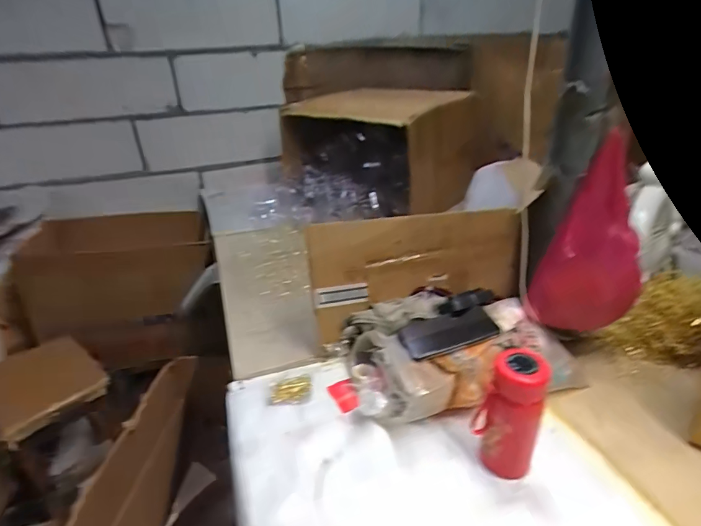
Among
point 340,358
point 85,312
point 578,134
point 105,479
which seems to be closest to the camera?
point 578,134

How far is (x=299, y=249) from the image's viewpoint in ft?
4.231

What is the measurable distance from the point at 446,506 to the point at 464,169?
1270 millimetres

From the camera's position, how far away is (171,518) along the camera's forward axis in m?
1.125

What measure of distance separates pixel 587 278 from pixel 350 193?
3.086 ft

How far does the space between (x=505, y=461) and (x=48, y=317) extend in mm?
1560

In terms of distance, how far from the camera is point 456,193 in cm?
166.8

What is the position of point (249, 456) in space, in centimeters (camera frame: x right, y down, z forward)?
(-14.9, 28.5, 62.0)

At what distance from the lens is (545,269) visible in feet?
2.368

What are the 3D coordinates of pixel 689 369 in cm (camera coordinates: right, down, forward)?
(60.9, 19.2, 75.9)

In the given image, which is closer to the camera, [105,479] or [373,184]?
[105,479]

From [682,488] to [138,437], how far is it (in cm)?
121.7

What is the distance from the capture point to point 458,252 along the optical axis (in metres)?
0.822

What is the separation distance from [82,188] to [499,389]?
5.957 ft

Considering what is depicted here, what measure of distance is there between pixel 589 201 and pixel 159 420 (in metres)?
1.206

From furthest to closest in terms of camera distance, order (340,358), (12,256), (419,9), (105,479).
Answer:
(419,9) > (12,256) > (105,479) > (340,358)

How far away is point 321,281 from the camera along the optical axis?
78.0cm

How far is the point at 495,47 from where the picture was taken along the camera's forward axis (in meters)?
1.455

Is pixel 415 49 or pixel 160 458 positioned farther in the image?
pixel 415 49

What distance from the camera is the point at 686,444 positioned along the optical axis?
0.645 metres

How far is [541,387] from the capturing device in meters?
0.518

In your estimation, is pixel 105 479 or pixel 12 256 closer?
pixel 105 479

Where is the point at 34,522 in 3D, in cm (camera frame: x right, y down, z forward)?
(-98.4, 80.8, 131.5)
